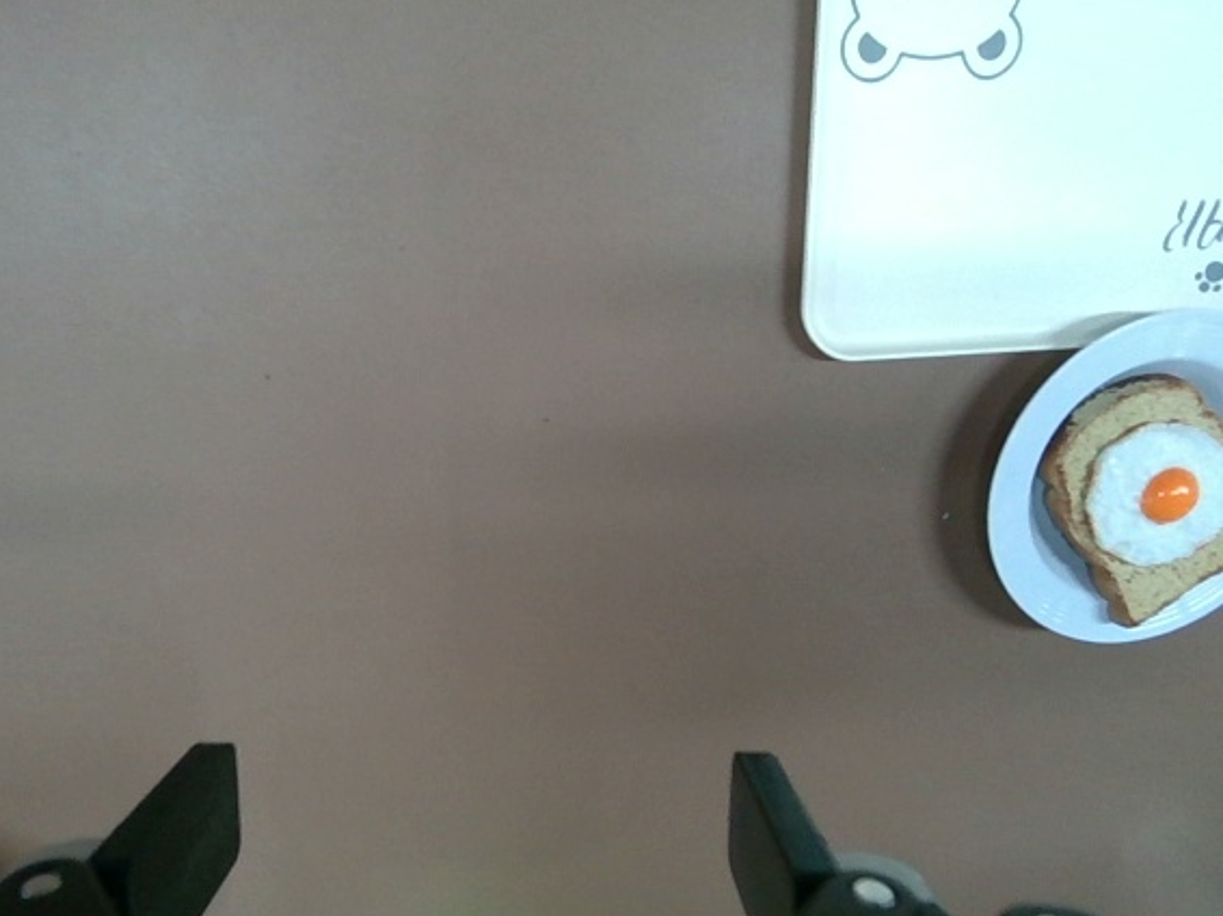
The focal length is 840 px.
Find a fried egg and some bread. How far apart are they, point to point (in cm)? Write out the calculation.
Fried egg: pixel (1152, 504), depth ≈ 51.1 cm
Bread: pixel (1133, 590), depth ≈ 53.2 cm
Offset in the image plane ≈ 5.6 cm
Depth offset = 53.2 - 51.1 = 2.1 cm
Total distance = √(offset in the image plane² + depth offset²) = √(5.6² + 2.1²) = 6.0 cm
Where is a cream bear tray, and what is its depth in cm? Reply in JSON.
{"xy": [1018, 124], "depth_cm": 47.7}
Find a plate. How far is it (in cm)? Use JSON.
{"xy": [1176, 342], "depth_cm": 49.7}
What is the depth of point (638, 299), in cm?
48.7
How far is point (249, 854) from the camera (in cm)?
57.5
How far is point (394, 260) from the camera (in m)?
0.47
